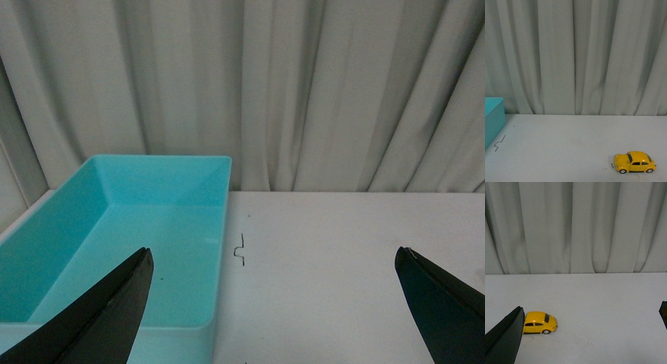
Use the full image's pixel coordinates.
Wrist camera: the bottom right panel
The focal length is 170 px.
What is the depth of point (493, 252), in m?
0.567
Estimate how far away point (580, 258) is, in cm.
57.4
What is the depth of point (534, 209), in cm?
47.2
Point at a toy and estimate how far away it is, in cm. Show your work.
Location: (539, 322)
Edges: (540, 311), (540, 333)
Apparent size = 333 - 311 = 22 px
Physical size: about 4.8 cm
Depth = focal length * physical size / apparent size = 170 * 4.8 / 22 = 37.1 cm
